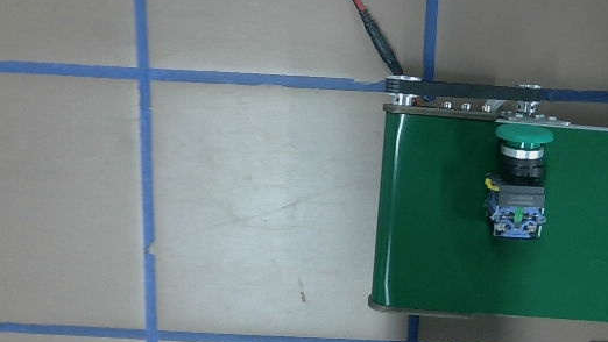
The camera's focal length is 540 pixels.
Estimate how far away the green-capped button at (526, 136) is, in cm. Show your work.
Actual size ≈ 3.8 cm
Edge pixels: (496, 136), (552, 136)
Apparent size = 552 − 496 = 56 px
Depth = focal length × actual size ÷ apparent size = 540 × 3.8 ÷ 56 = 36.6 cm
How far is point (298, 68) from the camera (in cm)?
45.4
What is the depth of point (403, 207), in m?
0.40
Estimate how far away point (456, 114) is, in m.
0.39
